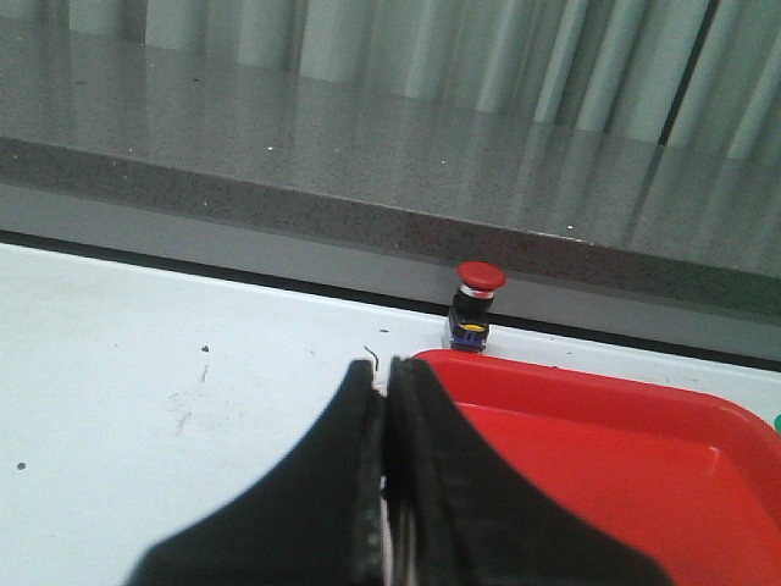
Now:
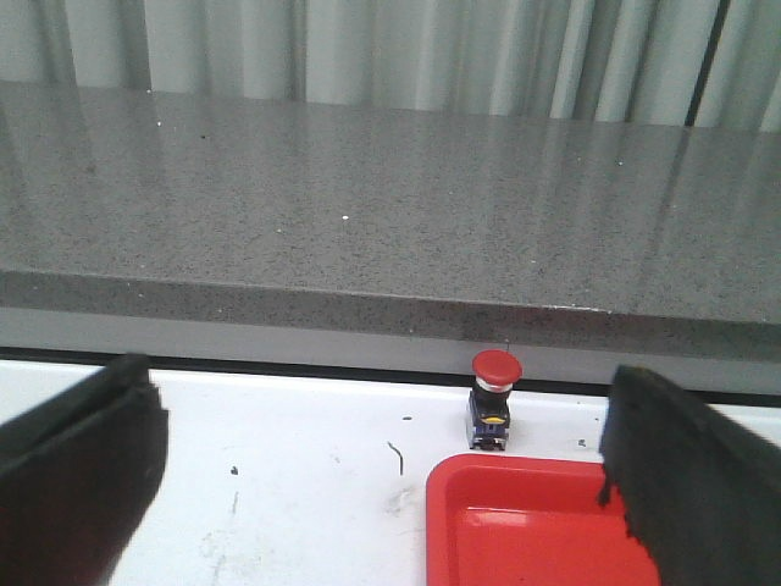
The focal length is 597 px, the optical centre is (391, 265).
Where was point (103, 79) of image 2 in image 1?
[96, 30]
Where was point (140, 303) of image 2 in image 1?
[123, 186]
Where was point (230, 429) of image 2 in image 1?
[202, 316]
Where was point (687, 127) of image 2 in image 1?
[661, 145]
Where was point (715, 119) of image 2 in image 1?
[686, 143]
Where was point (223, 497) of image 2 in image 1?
[193, 367]
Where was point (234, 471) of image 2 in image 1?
[205, 349]
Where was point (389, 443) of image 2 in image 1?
[366, 347]
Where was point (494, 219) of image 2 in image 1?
[482, 172]
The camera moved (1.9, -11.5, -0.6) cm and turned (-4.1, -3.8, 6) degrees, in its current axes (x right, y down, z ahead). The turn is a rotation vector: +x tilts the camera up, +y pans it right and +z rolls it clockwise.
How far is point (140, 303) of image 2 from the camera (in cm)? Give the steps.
In image 1: (123, 186)
Lens distortion: small
Corrected for the turn = (123, 186) rotated by (4.1, 3.8, -6) degrees = (158, 171)
Shift in y = 171 - 303 = -132 px
Pixels from centre = 171 - 265 = -94 px
Depth = (focal length * move down - pixels from centre * move ahead) / shift = (597 * (-11.5) - (-94) * (-0.6)) / (-132) = (-6865.5 - 56.4) / (-132) = -6921.9 / (-132) = 52.4 cm
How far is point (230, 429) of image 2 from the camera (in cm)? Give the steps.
In image 1: (202, 316)
Lens distortion: small
Corrected for the turn = (202, 316) rotated by (4.1, 3.8, -6) degrees = (249, 290)
Shift in y = 290 - 429 = -139 px
Pixels from centre = 290 - 265 = 25 px
Depth = (focal length * move down - pixels from centre * move ahead) / shift = (597 * (-11.5) - 25 * (-0.6)) / (-139) = (-6865.5 - (-15)) / (-139) = -6850.5 / (-139) = 49.3 cm
